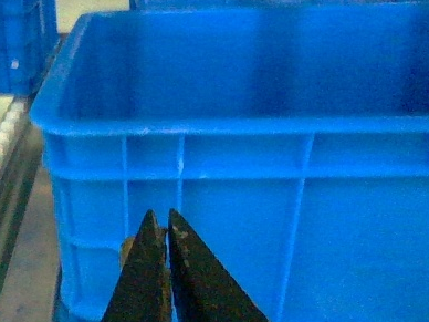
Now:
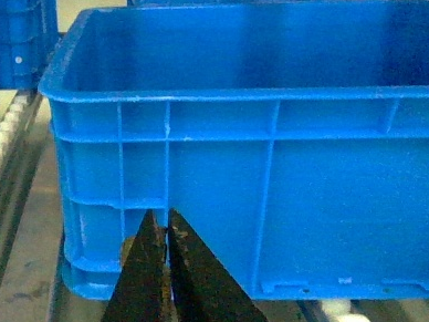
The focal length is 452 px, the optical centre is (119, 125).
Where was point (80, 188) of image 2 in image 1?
[78, 229]
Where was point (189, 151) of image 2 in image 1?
[206, 188]
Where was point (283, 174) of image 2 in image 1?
[314, 215]
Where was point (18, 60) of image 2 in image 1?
[14, 65]
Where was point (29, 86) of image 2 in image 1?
[26, 93]
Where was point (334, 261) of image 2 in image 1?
[369, 309]
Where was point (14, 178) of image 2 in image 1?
[9, 195]
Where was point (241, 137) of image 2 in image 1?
[267, 175]
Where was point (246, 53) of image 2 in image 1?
[258, 60]
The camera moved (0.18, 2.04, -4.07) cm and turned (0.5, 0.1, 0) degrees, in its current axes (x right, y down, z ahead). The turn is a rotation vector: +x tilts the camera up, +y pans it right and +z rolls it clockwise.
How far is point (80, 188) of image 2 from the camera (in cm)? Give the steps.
Match in image 1: (78, 229)
Lens distortion: small
Corrected for the turn = (78, 229) rotated by (-0.5, -0.1, 0) degrees = (77, 233)
Disparity in y = 233 - 188 = 45 px
Pixels from centre = 233 - 125 = 108 px
Depth = (focal length * move down - pixels from centre * move ahead) / disparity = (452 * 2.04 - 108 * (-4.07)) / 45 = (922.08 - (-439.56)) / 45 = 1361.64 / 45 = 30.3 cm
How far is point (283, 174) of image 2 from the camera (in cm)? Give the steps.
Match in image 1: (314, 215)
Lens distortion: small
Corrected for the turn = (314, 215) rotated by (-0.5, -0.1, 0) degrees = (313, 219)
Disparity in y = 219 - 174 = 45 px
Pixels from centre = 219 - 125 = 94 px
Depth = (focal length * move down - pixels from centre * move ahead) / disparity = (452 * 2.04 - 94 * (-4.07)) / 45 = (922.08 - (-382.58)) / 45 = 1304.66 / 45 = 29.0 cm
